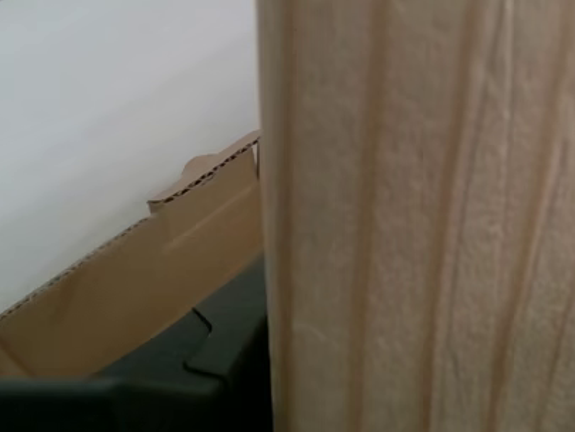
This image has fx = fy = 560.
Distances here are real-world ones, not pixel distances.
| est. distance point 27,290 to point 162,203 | 139 mm |
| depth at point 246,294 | 82 mm |
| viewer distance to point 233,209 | 302 mm |
